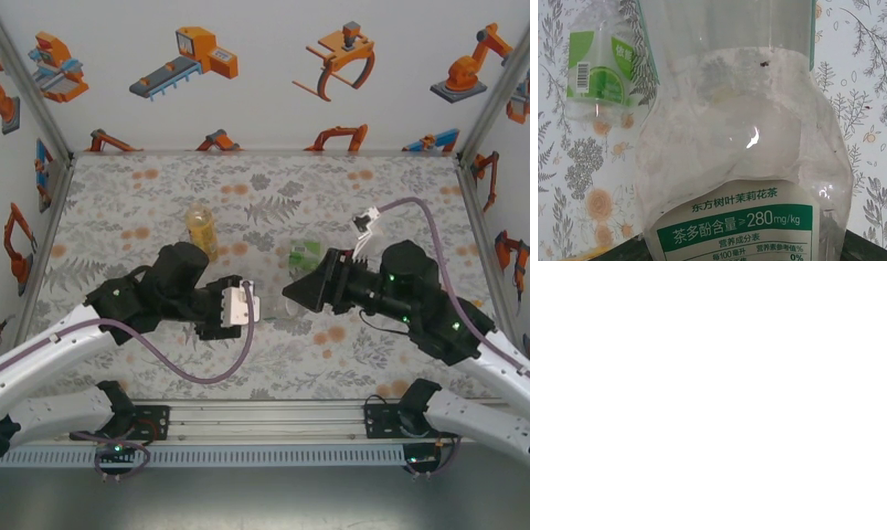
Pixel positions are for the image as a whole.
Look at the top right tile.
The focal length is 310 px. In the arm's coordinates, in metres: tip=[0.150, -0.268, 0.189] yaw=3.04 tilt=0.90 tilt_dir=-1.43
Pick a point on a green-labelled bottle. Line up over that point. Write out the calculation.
Green-labelled bottle: at (598, 62)
Where the gripper would land: (805, 189)
Error right in the picture ≈ -0.215 m
Error up in the picture ≈ 0.139 m
Picture right, in the arm's axes = (cos(yaw), sin(yaw)) = (cos(3.04), sin(3.04)) = (-0.995, 0.101)
Picture up, in the arm's axes = (-sin(yaw), cos(yaw)) = (-0.101, -0.995)
Move = error right × picture right + error up × picture up = -0.215 × (-0.995, 0.101) + 0.139 × (-0.101, -0.995) = (0.200, -0.160) m
Goal = tip + move = (0.150, -0.268) + (0.200, -0.160) = (0.350, -0.428) m
Distance to move = √(0.200² + (-0.160)²) = 0.256 m
Lined up already (within 0.02 m)? 0.256 ≥ 0.02, so no
